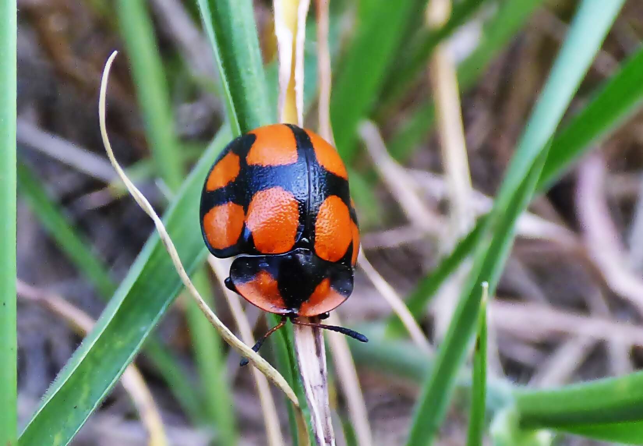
Query: Would the beetle @ (282,223) go between two walls 0.02 m apart?
[A] Yes
[B] No
Result: A
Query: what is distance of the beetle @ (282,223) to the camera
[A] 0.06 m
[B] 0.04 m
Result: B
Query: Tell me how far into the scene the pale dry straw @ (175,255) sits, measured from the camera.
[A] 0.03 m
[B] 0.06 m
Result: A
